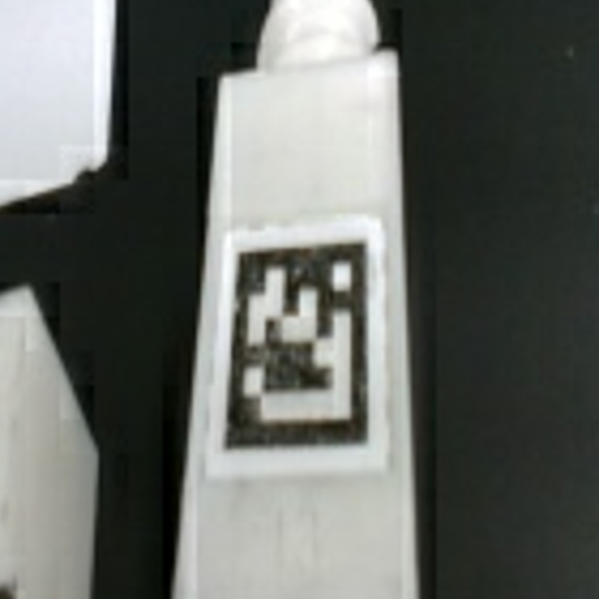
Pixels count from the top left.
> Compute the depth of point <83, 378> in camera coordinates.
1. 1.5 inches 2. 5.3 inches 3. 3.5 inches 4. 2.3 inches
2
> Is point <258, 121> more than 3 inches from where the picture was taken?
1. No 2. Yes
2
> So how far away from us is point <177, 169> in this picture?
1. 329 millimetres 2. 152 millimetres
2
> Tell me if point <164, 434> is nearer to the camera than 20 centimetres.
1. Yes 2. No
1
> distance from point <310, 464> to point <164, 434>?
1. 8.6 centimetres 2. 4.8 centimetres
2
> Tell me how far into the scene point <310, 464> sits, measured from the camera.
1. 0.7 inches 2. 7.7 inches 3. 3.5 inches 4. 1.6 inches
3
